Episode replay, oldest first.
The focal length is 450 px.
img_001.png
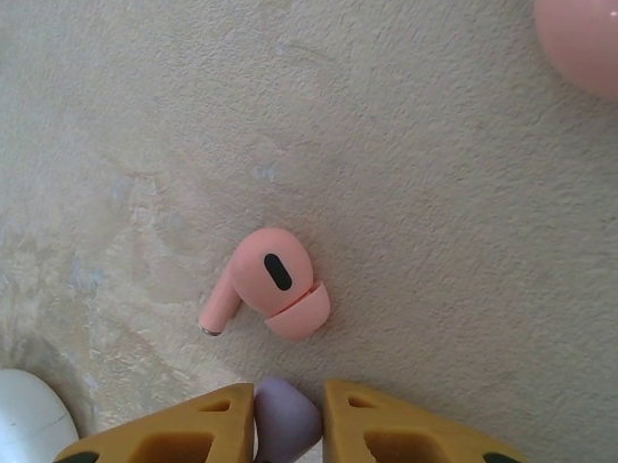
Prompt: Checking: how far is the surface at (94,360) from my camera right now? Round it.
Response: 13 cm.

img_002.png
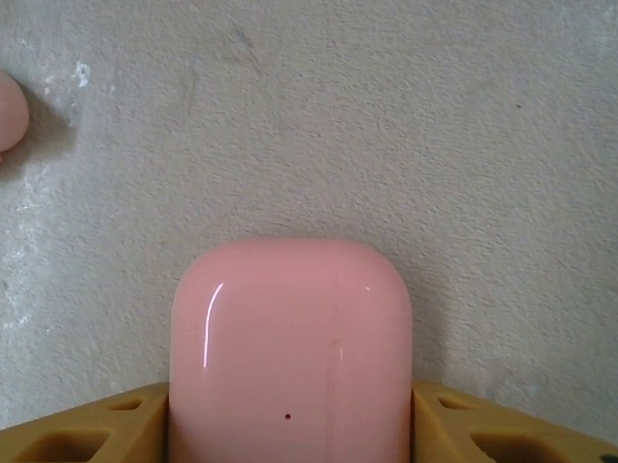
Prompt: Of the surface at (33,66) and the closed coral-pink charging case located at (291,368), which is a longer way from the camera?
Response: The surface at (33,66).

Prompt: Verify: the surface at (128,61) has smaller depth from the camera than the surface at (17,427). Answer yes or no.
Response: No.

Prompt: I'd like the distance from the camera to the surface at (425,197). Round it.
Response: 10 cm.

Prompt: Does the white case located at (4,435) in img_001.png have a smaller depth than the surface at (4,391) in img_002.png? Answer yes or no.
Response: No.

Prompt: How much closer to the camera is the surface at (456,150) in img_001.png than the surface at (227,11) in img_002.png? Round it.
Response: 2 cm.

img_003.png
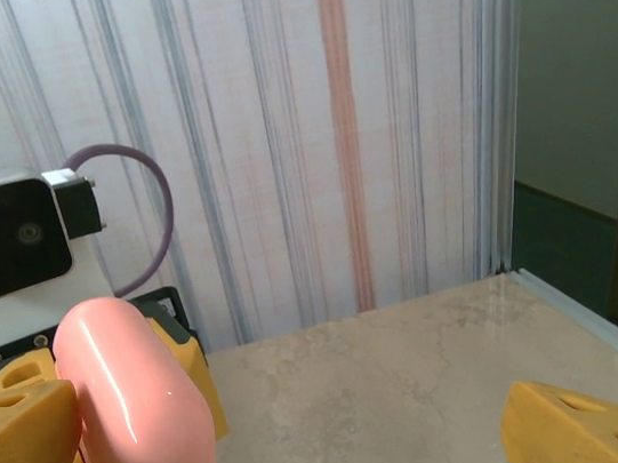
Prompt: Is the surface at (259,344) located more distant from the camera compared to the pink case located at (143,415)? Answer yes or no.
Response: Yes.

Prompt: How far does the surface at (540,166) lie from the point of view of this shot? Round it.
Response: 304 cm.

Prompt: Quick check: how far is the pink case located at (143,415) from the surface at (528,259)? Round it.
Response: 268 cm.

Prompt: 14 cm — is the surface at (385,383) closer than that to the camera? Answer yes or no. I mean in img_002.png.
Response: Yes.

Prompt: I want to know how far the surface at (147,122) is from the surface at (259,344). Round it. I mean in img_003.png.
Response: 37 cm.

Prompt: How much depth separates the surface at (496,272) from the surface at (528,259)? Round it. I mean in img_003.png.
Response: 164 cm.

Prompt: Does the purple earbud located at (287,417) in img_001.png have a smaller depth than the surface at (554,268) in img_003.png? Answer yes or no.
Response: Yes.

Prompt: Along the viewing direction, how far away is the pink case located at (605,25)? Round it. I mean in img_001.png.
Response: 5 cm.

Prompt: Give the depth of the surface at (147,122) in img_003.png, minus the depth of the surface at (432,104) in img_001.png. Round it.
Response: 55 cm.

